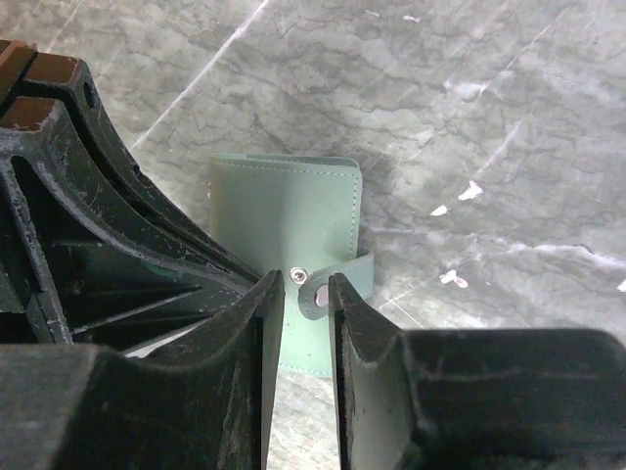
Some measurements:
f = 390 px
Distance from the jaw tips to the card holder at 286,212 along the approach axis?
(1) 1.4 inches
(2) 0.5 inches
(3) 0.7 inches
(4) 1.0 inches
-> 1
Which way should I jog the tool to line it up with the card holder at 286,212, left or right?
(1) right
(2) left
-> 2
